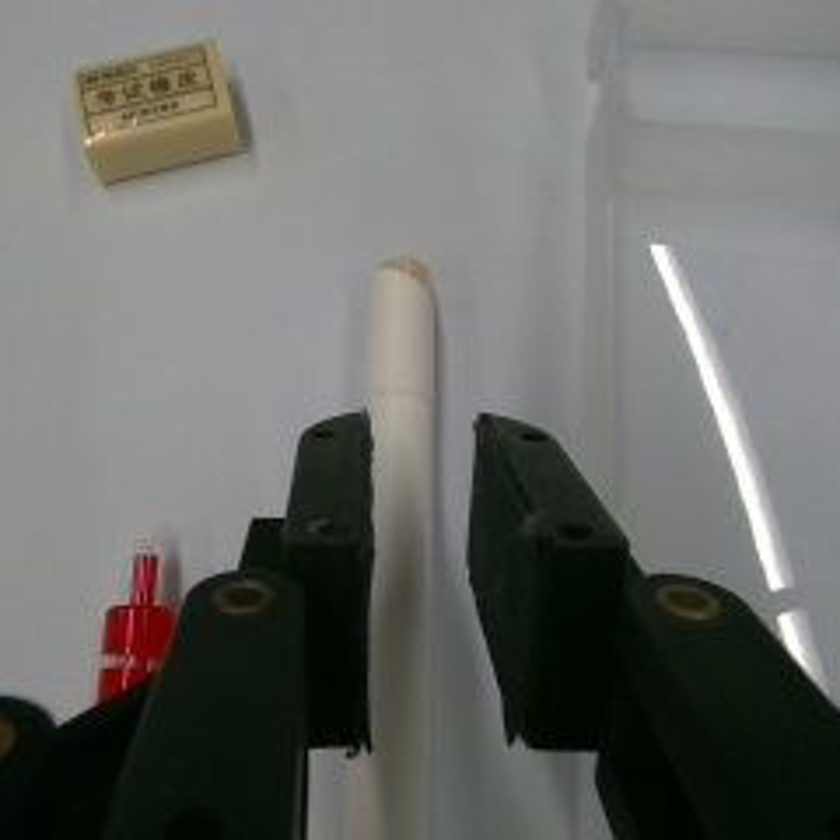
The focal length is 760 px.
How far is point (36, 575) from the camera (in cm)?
13.7
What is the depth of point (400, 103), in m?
0.170
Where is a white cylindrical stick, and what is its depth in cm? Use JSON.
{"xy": [390, 792], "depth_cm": 9.9}
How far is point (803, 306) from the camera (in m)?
0.148
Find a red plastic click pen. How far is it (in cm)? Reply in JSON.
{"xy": [138, 621], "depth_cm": 12.3}
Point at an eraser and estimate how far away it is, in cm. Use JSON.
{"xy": [159, 117], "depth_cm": 15.7}
